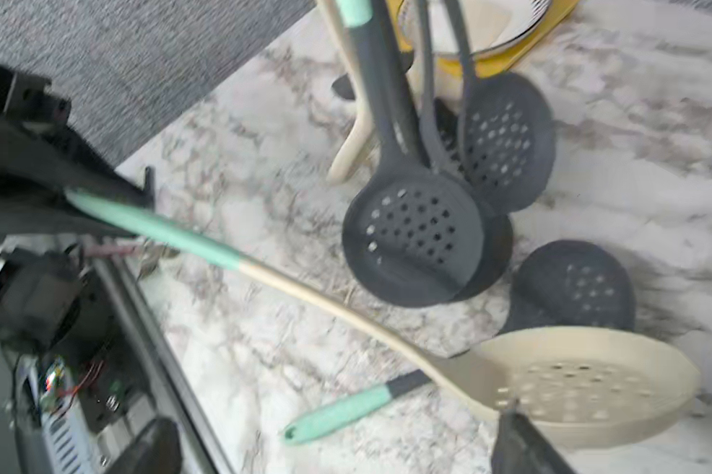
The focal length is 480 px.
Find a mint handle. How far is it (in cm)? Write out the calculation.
Position in the image: (352, 407)
Edge pixels: (283, 437), (391, 393)
Size in pixels = √((391 - 283)² + (437 - 393)²) = 117 px
Actual size ≈ 10.8 cm
Depth = focal length × actual size / size in pixels = 480 × 10.8 / 117 = 44.3 cm
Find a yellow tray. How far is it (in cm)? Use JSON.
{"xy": [564, 5], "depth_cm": 65.7}
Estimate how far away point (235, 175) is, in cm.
68.1
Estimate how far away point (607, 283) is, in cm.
38.7
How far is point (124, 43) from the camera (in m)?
0.778
